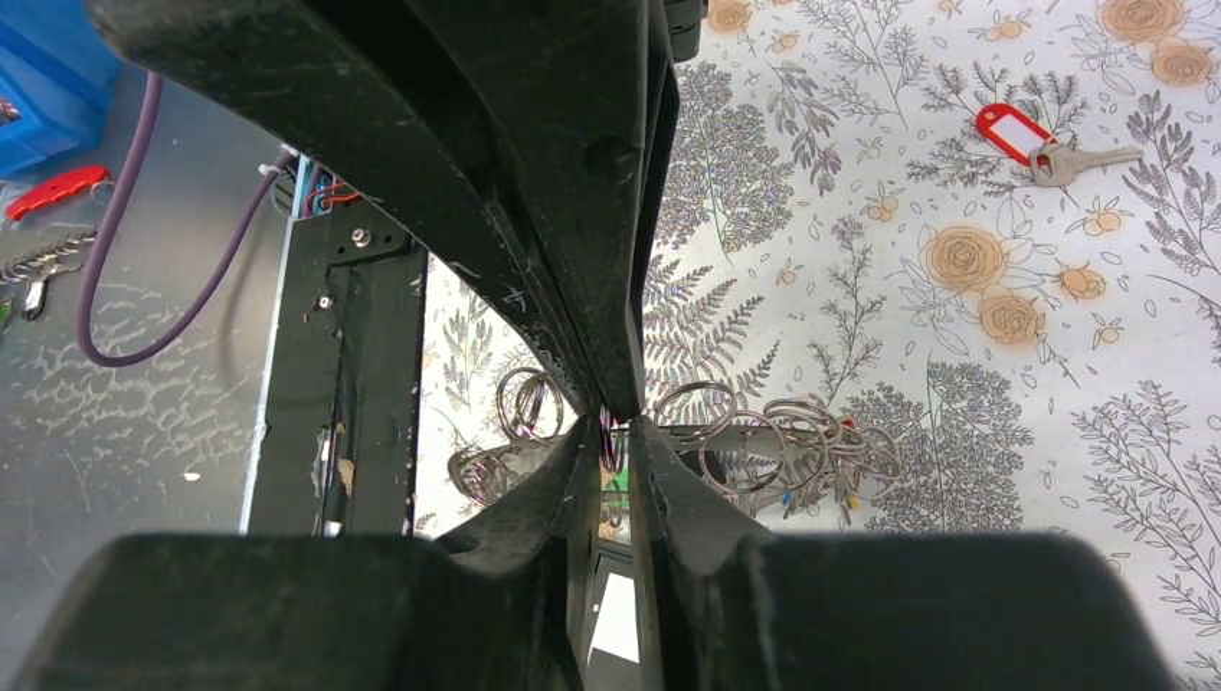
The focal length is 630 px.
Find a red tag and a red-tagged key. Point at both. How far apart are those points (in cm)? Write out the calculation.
Red tag: at (1011, 130), depth ~ 35.3 cm
Red-tagged key: at (69, 183), depth ~ 58.7 cm
Difference in the image plane ~ 74.8 cm
Depth difference = 58.7 - 35.3 = 23.4 cm
Distance = sqrt(difference in the image plane**2 + depth difference**2) = sqrt(74.8**2 + 23.4**2) = 78.4 cm
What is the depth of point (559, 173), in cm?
9.1
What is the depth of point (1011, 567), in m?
0.033
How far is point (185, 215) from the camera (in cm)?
53.9
